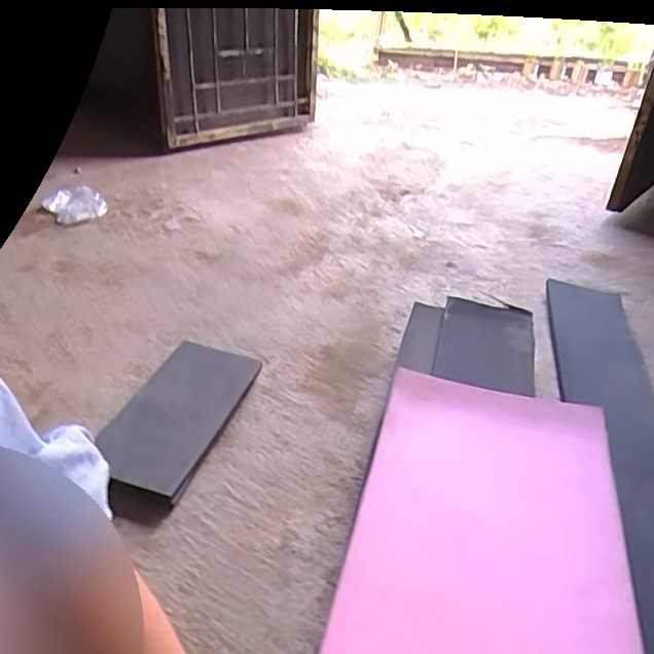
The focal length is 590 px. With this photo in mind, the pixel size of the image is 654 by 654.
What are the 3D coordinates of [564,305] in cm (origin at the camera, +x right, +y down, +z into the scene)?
(48.2, -4.3, 119.1)

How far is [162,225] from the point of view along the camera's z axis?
1.408 meters

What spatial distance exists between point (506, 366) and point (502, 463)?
310mm

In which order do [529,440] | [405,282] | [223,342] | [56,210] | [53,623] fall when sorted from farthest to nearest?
1. [56,210]
2. [405,282]
3. [223,342]
4. [529,440]
5. [53,623]

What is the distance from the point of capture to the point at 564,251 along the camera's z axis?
147.2 centimetres

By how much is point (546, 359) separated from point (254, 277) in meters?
0.596

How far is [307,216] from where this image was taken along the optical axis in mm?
1538

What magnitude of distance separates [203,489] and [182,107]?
58.61 inches

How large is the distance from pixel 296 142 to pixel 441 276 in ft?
3.325

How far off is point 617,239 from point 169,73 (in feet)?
4.559

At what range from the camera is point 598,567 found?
0.571 m

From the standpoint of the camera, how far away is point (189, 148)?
1888 millimetres

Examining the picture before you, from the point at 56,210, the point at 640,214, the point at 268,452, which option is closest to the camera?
the point at 268,452

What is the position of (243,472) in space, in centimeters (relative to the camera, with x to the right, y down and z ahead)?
(-11.0, 19.0, 76.7)

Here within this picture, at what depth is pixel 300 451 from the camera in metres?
0.803

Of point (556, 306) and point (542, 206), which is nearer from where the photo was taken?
point (556, 306)

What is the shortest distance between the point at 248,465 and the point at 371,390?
0.783 feet

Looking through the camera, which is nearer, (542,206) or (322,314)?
(322,314)

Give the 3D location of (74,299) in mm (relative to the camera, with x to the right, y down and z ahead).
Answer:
(-477, -52, 1107)

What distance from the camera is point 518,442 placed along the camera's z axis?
28.10 inches

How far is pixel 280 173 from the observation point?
5.775 feet

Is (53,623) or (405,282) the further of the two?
(405,282)

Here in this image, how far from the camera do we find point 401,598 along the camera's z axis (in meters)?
0.551
